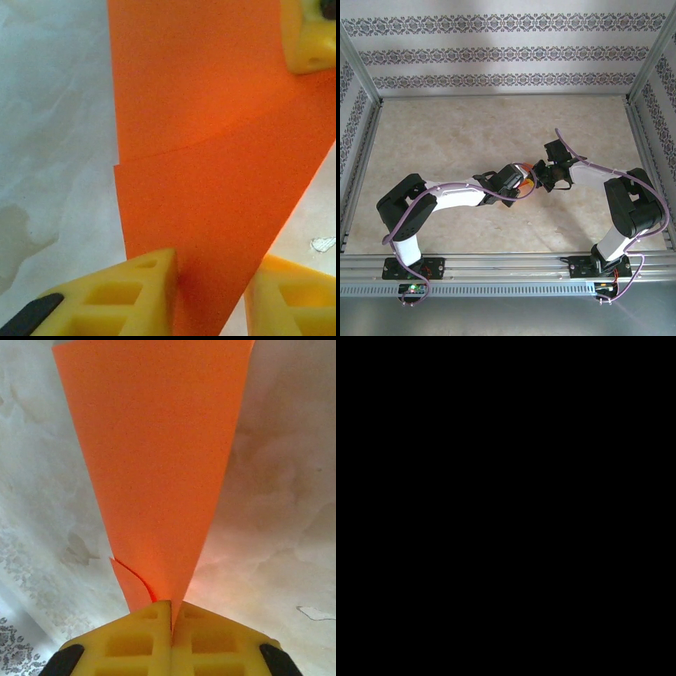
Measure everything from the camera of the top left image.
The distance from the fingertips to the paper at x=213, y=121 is 2 in.
